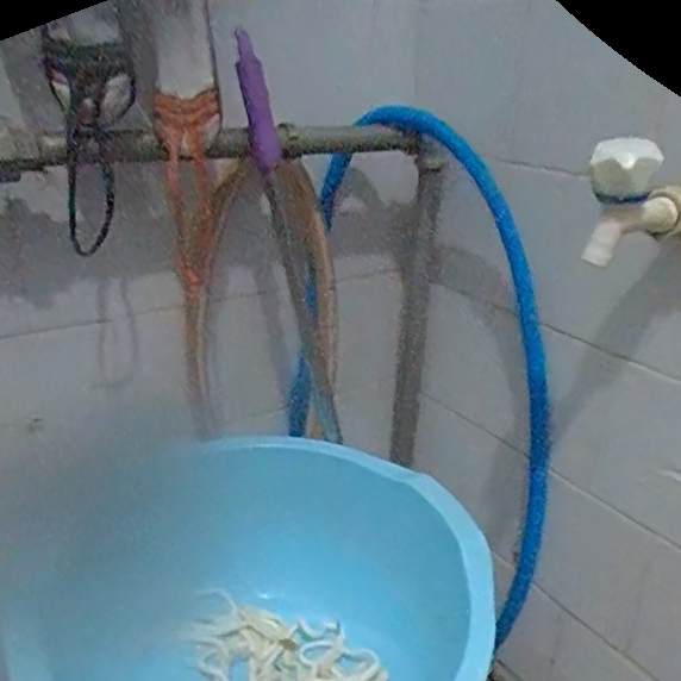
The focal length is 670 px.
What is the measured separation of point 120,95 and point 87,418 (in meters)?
0.361

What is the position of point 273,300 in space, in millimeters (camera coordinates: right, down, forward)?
(-77, -46, 765)

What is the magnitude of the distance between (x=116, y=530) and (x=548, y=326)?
1.605ft

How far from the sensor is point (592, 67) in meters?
0.736

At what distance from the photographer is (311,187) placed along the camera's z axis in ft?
2.251

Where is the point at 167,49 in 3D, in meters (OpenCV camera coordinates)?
(-0.135, -0.226, 0.521)

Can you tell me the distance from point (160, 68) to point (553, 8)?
446 mm

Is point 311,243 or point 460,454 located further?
point 460,454

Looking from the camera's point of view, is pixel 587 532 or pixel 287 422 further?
pixel 287 422

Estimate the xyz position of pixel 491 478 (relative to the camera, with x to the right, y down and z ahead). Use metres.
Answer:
(0.174, 0.158, 0.772)

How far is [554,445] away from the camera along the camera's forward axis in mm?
682

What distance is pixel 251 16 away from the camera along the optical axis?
0.556 m

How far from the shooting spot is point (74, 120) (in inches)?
21.51

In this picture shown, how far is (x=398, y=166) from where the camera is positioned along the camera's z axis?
73.0cm

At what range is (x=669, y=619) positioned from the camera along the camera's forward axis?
63.8cm

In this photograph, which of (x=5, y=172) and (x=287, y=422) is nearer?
(x=5, y=172)

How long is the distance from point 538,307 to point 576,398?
9.4 cm

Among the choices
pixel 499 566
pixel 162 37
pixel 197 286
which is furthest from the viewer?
pixel 499 566

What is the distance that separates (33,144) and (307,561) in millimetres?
459

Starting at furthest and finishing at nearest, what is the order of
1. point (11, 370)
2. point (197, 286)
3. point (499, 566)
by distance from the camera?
point (499, 566)
point (197, 286)
point (11, 370)

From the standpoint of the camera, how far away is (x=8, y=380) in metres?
0.613

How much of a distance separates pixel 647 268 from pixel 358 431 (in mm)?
463

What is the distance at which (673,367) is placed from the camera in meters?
0.563
